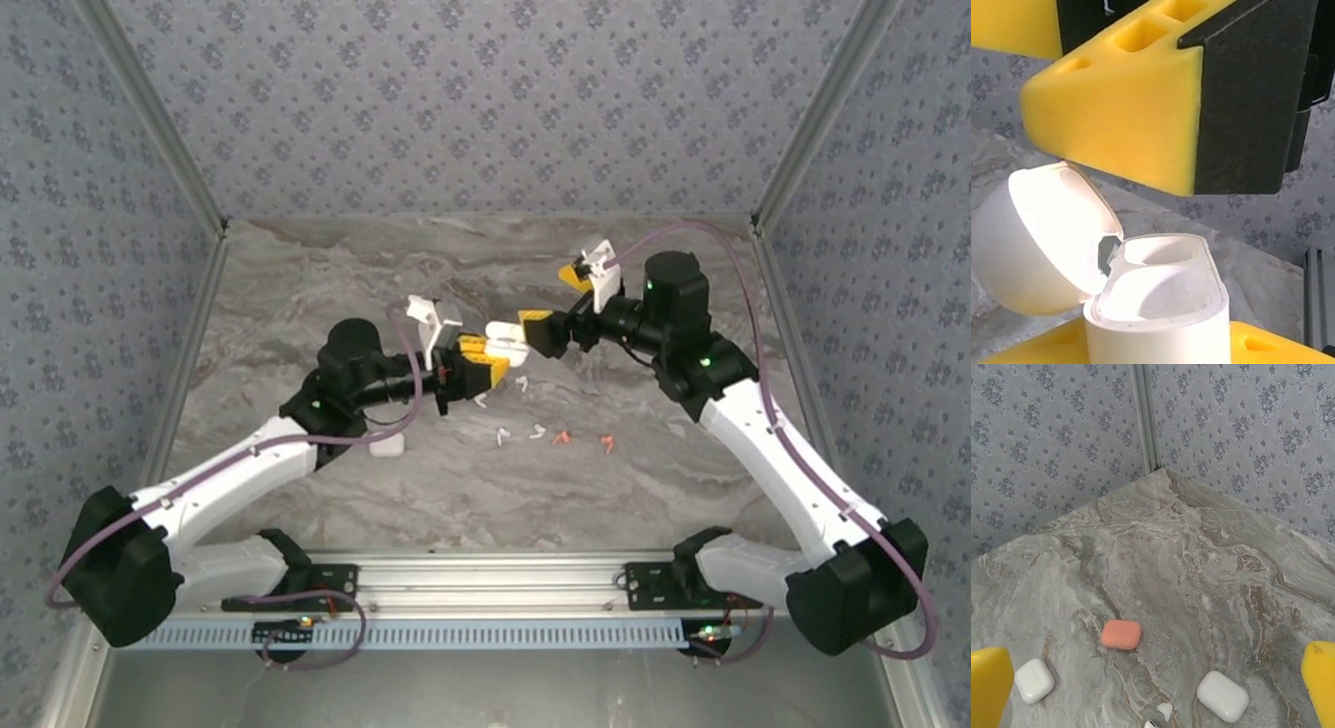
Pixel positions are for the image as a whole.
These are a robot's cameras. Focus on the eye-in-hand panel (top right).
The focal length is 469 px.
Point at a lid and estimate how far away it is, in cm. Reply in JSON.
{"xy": [1036, 239], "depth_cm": 6.0}
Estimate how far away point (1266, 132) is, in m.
0.112
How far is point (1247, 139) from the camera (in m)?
0.109
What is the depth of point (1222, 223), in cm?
76.5
